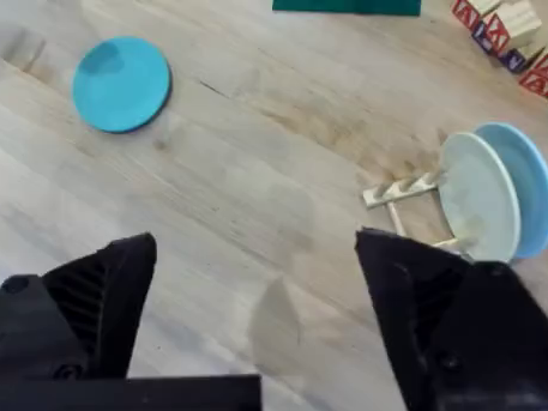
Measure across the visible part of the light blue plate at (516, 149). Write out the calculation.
Physical size ≈ 9.9 cm
Edges: (503, 123), (544, 248)
Size in pixels = √((544 − 503)² + (248 − 123)²) = 132 px
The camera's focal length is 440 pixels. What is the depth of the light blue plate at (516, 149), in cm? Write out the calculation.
Depth = focal length × physical size / size in pixels = 440 × 9.9 / 132 = 33.0 cm
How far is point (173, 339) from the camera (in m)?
0.44
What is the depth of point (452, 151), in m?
0.38
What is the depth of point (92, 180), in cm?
48.6
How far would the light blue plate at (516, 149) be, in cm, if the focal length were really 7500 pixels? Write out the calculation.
Depth = focal length × physical size / size in pixels = 7500 × 9.9 / 132 = 562.5 cm
